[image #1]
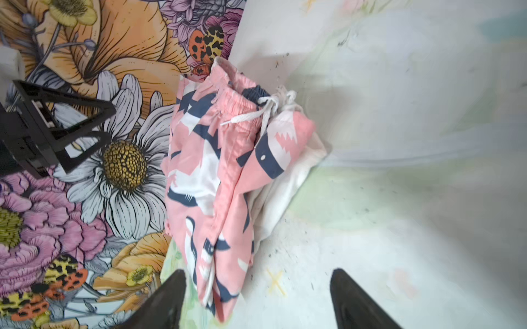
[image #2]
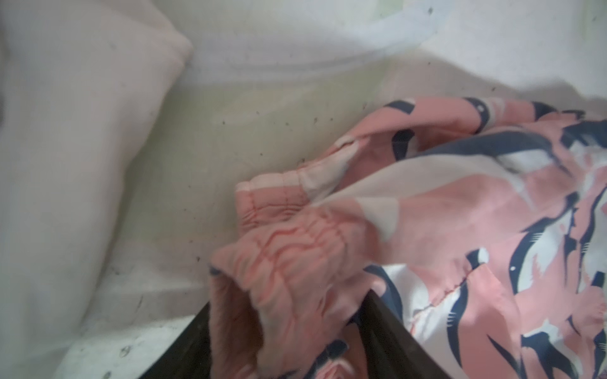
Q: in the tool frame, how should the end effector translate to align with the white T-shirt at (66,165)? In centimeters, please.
Jog 6 centimeters left and 7 centimeters up.
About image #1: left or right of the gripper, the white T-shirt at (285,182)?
For the white T-shirt at (285,182), it's right.
